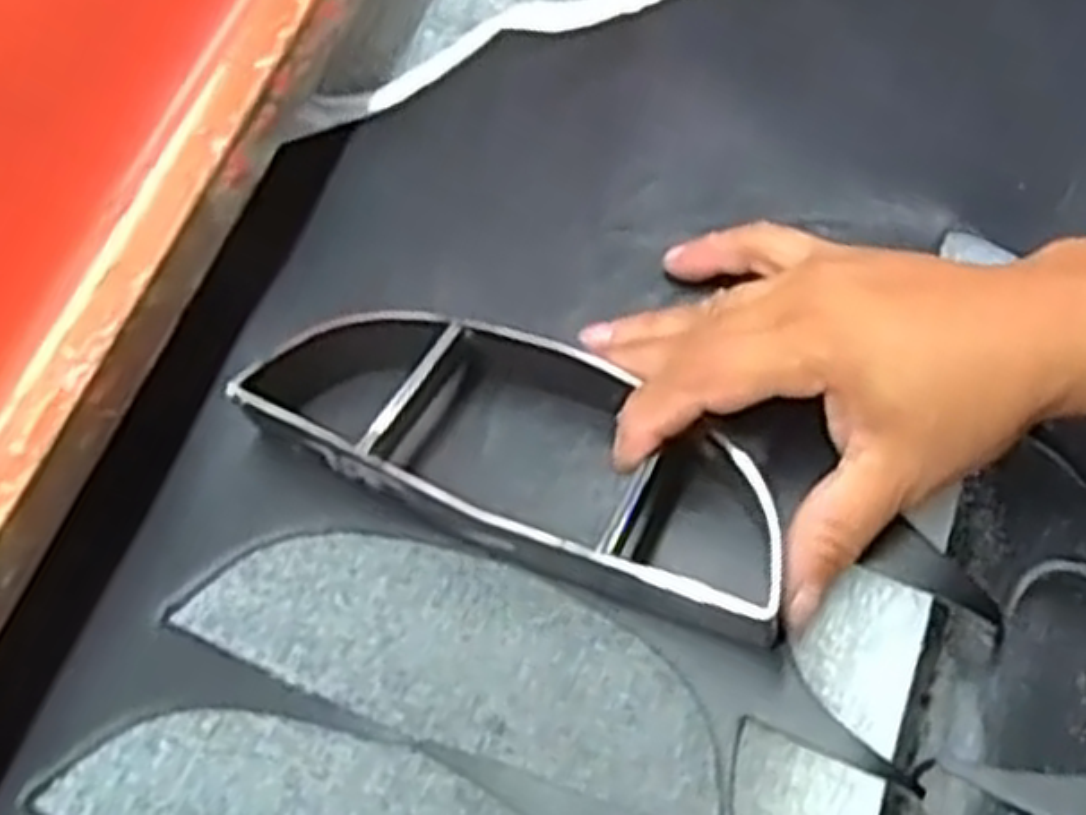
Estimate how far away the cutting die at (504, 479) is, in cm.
42.2
